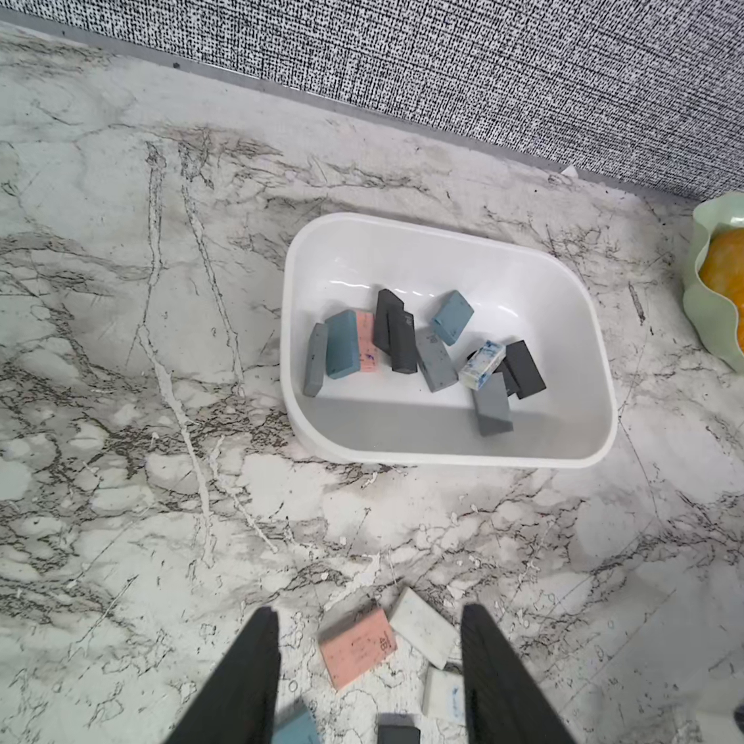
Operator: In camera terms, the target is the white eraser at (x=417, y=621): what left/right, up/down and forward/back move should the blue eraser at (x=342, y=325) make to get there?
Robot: 1.9 inches to the right, 7.1 inches down and 1.6 inches back
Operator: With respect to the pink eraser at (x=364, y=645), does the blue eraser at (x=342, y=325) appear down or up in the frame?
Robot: up
